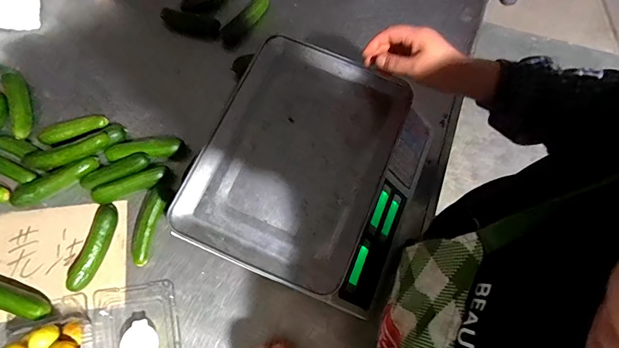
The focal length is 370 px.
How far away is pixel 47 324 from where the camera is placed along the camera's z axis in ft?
1.661

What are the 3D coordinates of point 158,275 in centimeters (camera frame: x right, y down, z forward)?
(-23.2, 15.7, 56.4)

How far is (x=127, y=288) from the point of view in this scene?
55.6 cm

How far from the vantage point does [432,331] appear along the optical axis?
28.7 centimetres

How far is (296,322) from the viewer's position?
54.3cm

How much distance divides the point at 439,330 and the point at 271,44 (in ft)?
1.474

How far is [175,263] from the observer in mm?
570

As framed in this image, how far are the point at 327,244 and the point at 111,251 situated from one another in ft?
1.141

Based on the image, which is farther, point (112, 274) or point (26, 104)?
point (26, 104)

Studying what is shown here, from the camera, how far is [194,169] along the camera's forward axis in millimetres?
499

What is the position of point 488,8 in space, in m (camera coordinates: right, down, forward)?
(0.805, -0.744, 1.648)

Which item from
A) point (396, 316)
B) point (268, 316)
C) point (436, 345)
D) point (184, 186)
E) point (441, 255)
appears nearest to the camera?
point (436, 345)

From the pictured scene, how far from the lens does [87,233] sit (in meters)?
0.580

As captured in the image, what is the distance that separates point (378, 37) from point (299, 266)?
316mm

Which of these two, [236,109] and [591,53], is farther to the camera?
[591,53]

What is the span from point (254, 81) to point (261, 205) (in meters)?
0.186

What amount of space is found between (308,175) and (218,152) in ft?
0.421

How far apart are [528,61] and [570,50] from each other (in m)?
1.519

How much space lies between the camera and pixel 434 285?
318 mm

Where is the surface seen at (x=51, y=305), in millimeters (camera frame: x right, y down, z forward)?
(-380, 194, 541)

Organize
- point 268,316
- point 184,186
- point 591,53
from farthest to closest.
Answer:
point 591,53 > point 268,316 > point 184,186

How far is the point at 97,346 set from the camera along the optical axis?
53.1 centimetres

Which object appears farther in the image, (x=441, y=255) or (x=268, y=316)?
(x=268, y=316)
